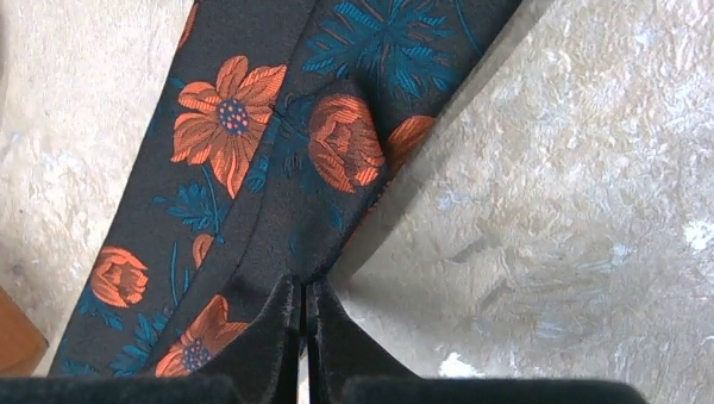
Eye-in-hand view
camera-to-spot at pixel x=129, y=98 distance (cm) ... 16.2
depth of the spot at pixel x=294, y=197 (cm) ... 13.9
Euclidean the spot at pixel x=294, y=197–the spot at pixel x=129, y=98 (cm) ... 6.9
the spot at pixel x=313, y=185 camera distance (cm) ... 13.5
